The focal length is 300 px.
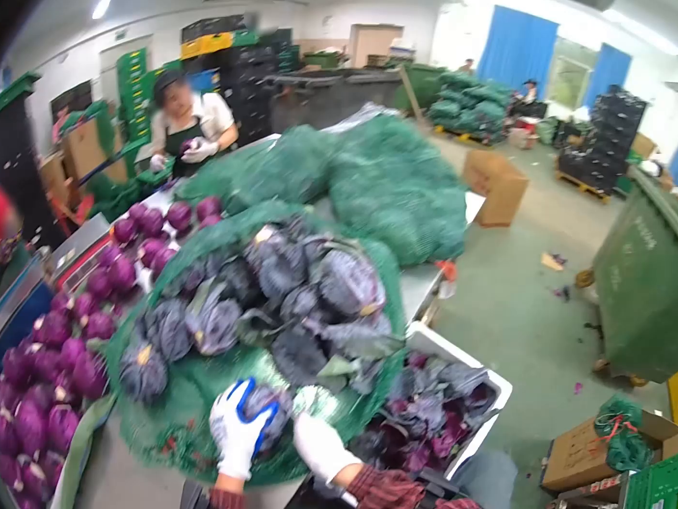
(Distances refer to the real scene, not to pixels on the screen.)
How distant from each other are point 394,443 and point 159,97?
6.489 feet

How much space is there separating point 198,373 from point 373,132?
0.981 m

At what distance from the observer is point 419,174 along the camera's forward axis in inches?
40.26

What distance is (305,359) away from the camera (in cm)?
58.9

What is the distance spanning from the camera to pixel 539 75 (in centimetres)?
485.7

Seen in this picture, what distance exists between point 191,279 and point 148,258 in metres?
0.256

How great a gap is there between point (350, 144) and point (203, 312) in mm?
766

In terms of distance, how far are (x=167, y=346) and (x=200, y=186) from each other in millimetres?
708

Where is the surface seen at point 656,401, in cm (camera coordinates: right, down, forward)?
(215.1, 99.7, 93.1)

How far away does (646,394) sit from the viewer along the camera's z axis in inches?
38.44

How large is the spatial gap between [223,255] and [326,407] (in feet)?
1.499

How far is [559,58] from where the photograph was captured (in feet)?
15.896

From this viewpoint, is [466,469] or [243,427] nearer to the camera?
[243,427]

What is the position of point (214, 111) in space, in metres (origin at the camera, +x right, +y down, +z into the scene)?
(-0.729, -0.795, 1.420)

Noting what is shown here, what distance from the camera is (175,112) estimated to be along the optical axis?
4.362 ft

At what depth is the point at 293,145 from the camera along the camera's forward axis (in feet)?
3.623

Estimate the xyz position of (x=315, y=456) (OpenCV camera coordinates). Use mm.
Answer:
(-49, 295, 367)

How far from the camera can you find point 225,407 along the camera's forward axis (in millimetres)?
408

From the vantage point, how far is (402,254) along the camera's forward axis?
2.574 ft
